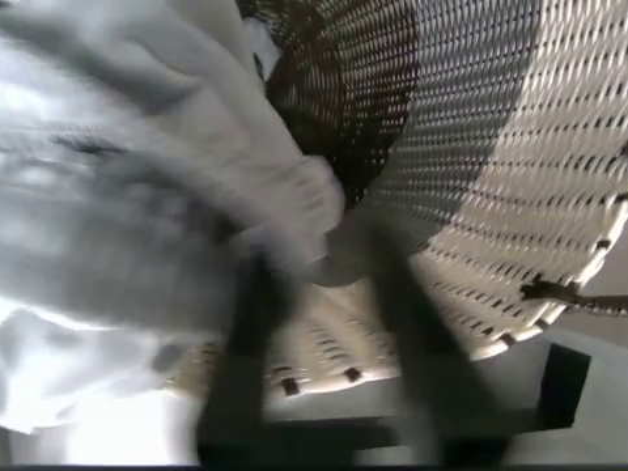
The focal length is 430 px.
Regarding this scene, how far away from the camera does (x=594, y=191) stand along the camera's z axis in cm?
32.5

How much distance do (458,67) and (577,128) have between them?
19.4 centimetres

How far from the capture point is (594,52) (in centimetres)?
39.3

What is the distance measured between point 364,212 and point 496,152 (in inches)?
6.76

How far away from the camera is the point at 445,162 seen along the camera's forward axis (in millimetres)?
484

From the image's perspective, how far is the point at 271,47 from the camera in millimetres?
600

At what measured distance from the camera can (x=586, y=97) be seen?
382 mm

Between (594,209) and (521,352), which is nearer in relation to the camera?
(594,209)

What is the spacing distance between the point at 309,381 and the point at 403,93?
47.0cm

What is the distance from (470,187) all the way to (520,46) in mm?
167

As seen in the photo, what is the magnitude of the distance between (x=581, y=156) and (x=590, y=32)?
14.0 centimetres

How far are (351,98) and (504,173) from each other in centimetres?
29.6

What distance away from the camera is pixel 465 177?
1.474ft

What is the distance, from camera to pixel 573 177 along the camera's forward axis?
0.35 meters

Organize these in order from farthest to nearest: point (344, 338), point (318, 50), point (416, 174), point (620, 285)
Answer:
point (620, 285), point (318, 50), point (416, 174), point (344, 338)

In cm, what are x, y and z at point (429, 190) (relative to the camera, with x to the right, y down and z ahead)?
(12.7, -5.0, 47.8)

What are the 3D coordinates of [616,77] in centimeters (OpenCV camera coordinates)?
(25.2, -13.2, 36.6)

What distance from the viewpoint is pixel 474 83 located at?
496 millimetres

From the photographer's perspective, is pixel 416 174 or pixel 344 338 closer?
pixel 344 338

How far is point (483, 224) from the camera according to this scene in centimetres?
38.7

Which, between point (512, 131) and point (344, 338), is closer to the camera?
point (344, 338)

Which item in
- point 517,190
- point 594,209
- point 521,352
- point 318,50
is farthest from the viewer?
point 521,352

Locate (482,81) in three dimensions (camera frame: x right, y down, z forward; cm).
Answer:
(18.8, -17.3, 48.8)
